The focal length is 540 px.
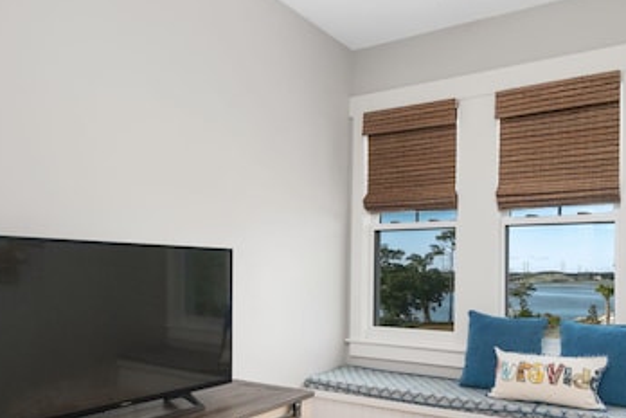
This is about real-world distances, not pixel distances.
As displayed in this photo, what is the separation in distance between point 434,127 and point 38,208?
2252 mm

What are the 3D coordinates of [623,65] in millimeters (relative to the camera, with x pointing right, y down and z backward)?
(1644, -753, -2791)

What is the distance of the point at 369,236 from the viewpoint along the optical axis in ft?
12.1

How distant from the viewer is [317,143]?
139 inches

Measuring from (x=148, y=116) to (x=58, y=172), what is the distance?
1.60ft

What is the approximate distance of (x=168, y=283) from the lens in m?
2.09

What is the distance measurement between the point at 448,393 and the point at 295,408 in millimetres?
951

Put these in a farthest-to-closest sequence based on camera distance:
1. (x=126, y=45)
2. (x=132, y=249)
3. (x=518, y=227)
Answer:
(x=518, y=227) > (x=126, y=45) > (x=132, y=249)

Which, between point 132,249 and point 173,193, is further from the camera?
point 173,193

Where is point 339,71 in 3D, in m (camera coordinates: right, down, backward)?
(0.19, -0.91, -3.76)

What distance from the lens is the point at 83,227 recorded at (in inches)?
88.2

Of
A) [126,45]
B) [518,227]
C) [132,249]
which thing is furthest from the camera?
[518,227]

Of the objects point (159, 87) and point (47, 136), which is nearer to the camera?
point (47, 136)

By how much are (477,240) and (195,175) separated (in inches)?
65.0

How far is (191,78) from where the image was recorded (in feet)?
8.97

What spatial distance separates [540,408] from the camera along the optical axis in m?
2.46

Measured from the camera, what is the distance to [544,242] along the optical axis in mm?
3029

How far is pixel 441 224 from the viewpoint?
134 inches

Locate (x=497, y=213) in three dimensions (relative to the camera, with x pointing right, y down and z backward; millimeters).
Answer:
(1099, 30, -3135)

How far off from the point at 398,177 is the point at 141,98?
5.51 ft

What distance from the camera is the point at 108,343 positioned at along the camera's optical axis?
1880mm

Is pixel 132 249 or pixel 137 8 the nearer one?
pixel 132 249

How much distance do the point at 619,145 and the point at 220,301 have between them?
2.19 metres
